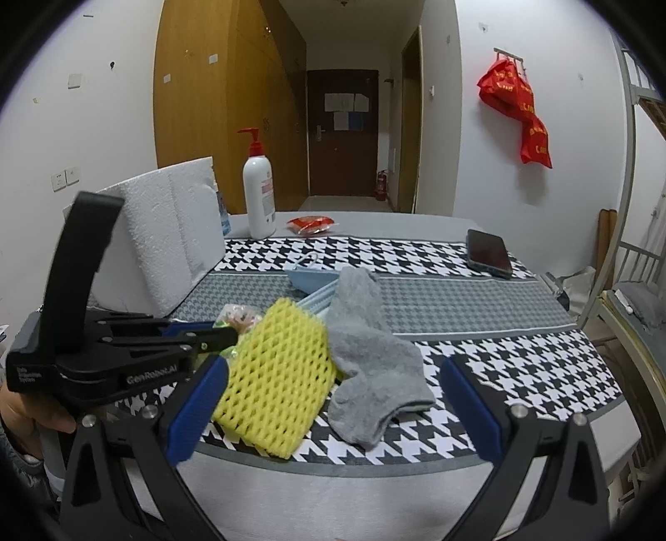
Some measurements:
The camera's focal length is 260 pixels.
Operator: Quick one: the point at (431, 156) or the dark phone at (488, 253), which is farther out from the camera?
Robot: point at (431, 156)
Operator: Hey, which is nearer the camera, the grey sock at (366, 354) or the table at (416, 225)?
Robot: grey sock
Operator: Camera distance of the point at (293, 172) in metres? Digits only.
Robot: 2.820
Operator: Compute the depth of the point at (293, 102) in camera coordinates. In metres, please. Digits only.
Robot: 2.431
